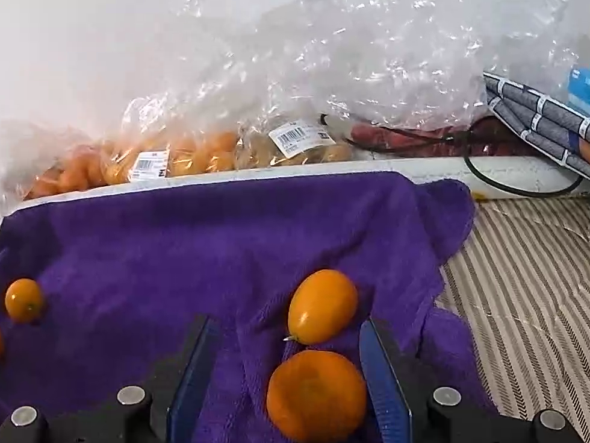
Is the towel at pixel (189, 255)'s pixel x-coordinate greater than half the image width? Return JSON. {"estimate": "no"}
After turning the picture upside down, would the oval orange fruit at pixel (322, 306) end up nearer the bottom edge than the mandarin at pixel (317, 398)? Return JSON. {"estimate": "yes"}
